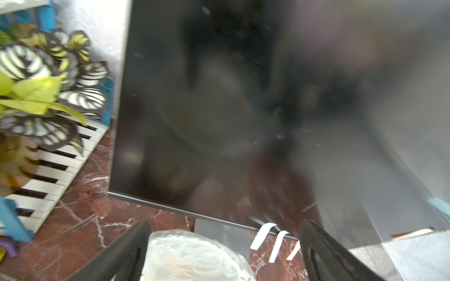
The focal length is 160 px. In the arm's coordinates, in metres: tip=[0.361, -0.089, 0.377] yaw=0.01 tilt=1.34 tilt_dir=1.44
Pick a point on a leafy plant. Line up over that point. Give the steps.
Leafy plant: pixel (50, 78)
Spot straight below the gripper: (153, 276)
Error right in the picture ~ -0.196 m
Error up in the picture ~ 0.159 m
Picture right, in the arm's axes = (cos(yaw), sin(yaw)) = (cos(0.01), sin(0.01)) = (1.000, 0.010)
Picture up, in the arm's axes = (-sin(yaw), cos(yaw)) = (-0.010, 1.000)
Move = error right * picture right + error up * picture up = -0.196 * (1.000, 0.010) + 0.159 * (-0.010, 1.000) = (-0.198, 0.157) m
New position = tip + move = (0.361, -0.089) + (-0.198, 0.157) = (0.163, 0.068) m
Distance to move = sqrt((-0.198)**2 + 0.157**2) = 0.253 m
Already lined up (within 0.02 m)? 0.253 >= 0.02, so no
